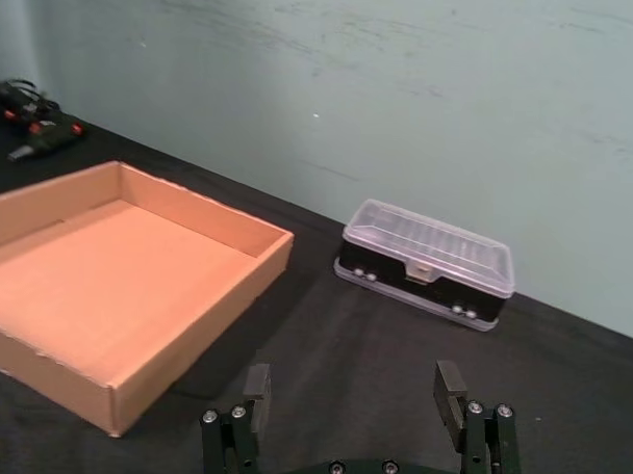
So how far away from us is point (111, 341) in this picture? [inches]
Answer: 10.7 inches
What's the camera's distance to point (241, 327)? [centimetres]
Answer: 30.9 centimetres
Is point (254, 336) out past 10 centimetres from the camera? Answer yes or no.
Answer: yes
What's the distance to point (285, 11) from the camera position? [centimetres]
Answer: 68.5 centimetres
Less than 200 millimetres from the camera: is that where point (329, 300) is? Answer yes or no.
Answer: no
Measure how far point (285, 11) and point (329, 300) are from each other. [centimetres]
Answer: 54.8 centimetres
